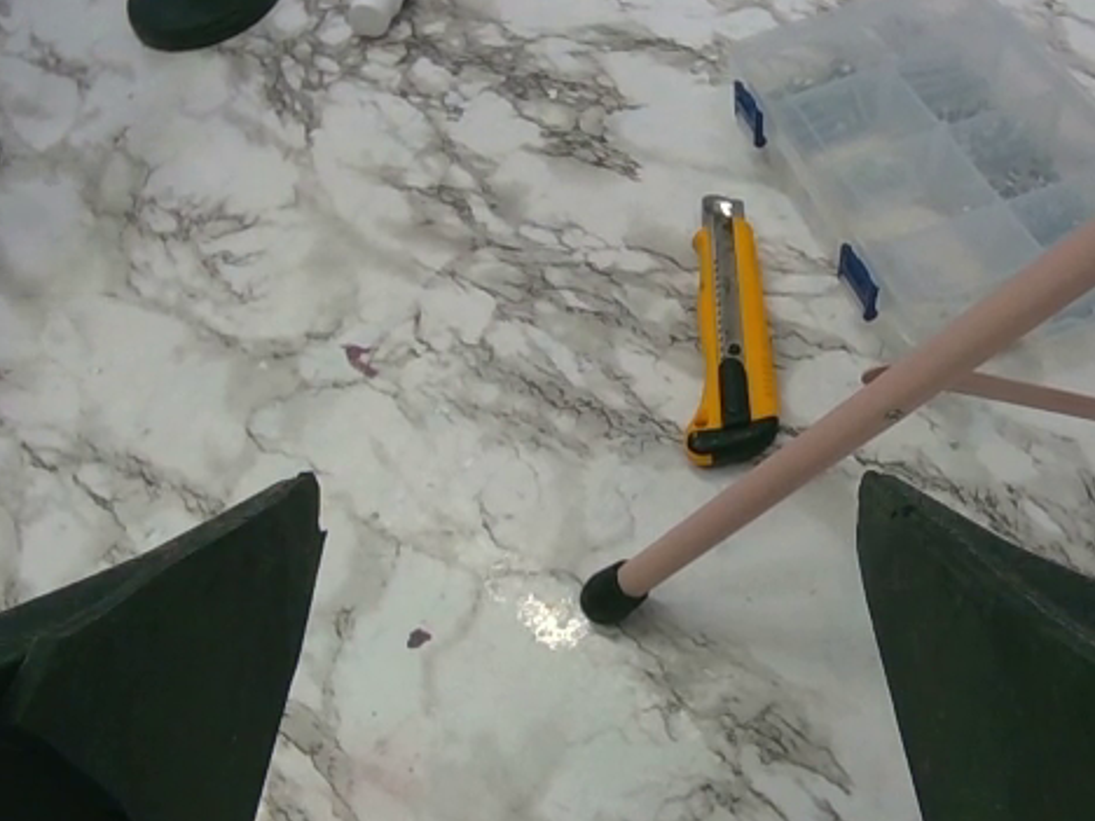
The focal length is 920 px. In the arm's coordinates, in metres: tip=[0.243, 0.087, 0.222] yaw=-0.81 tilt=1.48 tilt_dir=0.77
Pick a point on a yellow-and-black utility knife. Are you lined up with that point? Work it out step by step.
Yellow-and-black utility knife: pixel (735, 424)
Spot straight below the gripper: (684, 778)
Error right in the image ≈ 0.028 m
Error up in the image ≈ 0.131 m
Image right, in the arm's axes = (cos(yaw), sin(yaw)) = (cos(-0.81), sin(-0.81)) = (0.689, -0.724)
Image up, in the arm's axes = (-sin(yaw), cos(yaw)) = (0.724, 0.689)
Move = error right × image right + error up × image up = 0.028 × (0.689, -0.724) + 0.131 × (0.724, 0.689) = (0.114, 0.070) m
Target = tip + move = (0.243, 0.087) + (0.114, 0.070) = (0.357, 0.157) m
Length of the move = √(0.114² + 0.070²) = 0.134 m
Lined up (within 0.02 m)? 0.134 ≥ 0.02, so no
